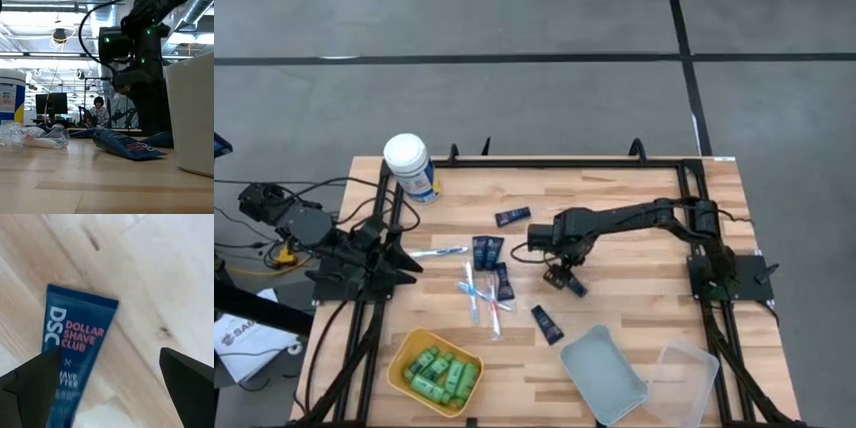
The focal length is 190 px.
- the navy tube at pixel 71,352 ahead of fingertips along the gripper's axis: 1.4 cm
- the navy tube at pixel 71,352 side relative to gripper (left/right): Left
